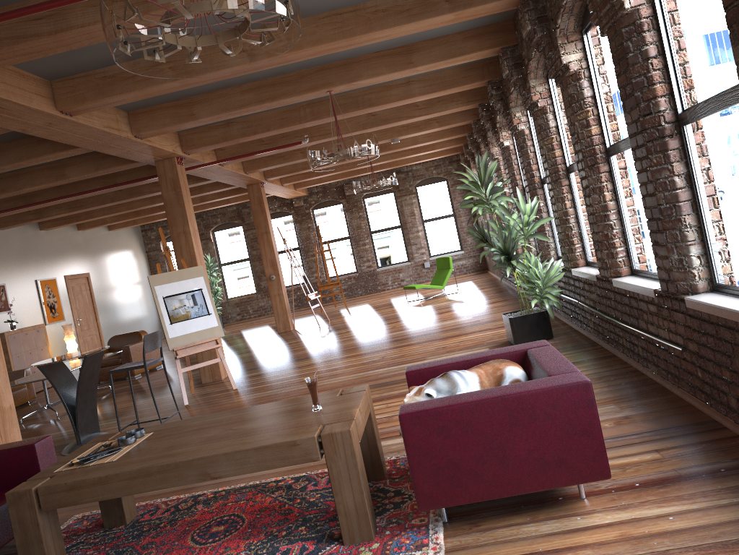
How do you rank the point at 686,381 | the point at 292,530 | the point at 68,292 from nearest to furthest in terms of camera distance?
the point at 292,530
the point at 686,381
the point at 68,292

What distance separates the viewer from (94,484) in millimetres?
3088

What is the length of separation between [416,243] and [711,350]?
14102mm

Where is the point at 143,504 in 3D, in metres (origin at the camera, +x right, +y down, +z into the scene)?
(-1.48, 1.67, 4.17)

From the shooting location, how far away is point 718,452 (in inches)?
125

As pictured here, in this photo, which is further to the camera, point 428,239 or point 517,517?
point 428,239

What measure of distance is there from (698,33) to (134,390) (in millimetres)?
8625

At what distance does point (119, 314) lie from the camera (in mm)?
16018

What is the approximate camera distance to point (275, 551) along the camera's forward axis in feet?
10.1

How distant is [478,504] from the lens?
3168mm

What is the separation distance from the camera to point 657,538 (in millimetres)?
2523

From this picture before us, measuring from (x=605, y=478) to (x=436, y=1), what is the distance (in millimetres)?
4042

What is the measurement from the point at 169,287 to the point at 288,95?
9.09 ft

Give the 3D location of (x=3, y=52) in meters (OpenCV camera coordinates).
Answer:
(-2.43, -1.30, 4.24)

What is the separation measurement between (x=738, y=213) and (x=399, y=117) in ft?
22.8

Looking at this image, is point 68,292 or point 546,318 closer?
point 546,318

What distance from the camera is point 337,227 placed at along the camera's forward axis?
58.9 ft

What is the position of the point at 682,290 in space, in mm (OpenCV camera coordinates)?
(1865, 256, 3811)

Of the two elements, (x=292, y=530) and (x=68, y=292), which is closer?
(x=292, y=530)

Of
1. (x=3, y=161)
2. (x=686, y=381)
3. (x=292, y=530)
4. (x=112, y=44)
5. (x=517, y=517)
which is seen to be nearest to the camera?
(x=112, y=44)

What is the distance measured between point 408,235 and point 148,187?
7857 millimetres

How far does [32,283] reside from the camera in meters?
12.9

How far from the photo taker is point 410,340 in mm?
8604
